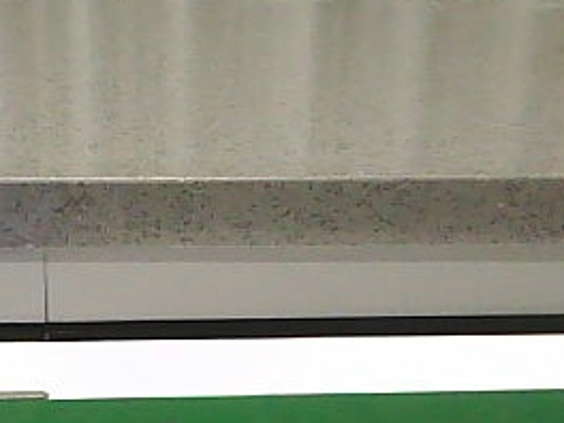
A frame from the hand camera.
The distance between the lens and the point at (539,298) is 614 millimeters.
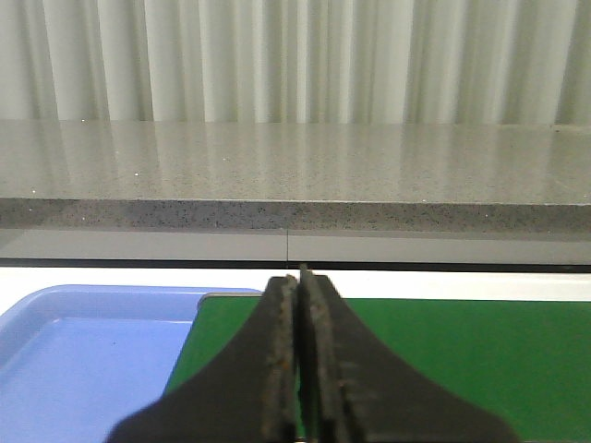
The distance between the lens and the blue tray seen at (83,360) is 422 millimeters.
